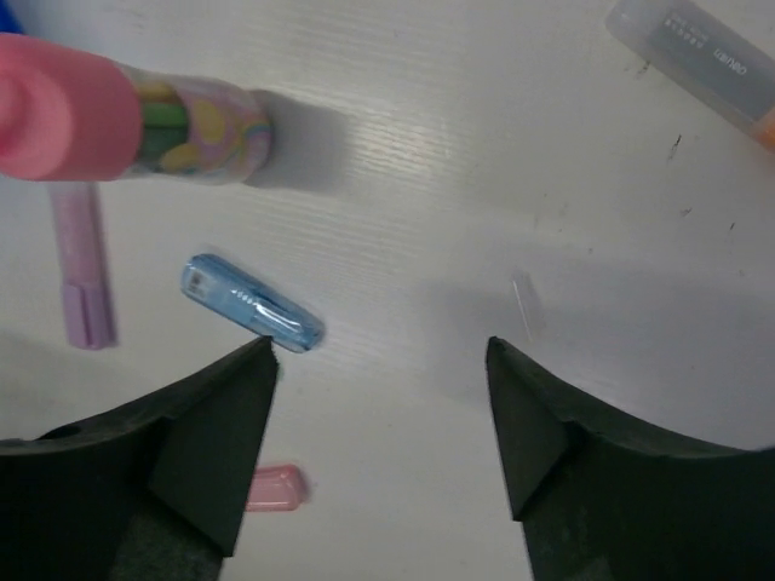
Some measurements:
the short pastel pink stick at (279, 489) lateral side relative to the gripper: left
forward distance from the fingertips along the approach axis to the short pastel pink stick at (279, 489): 0.9 cm
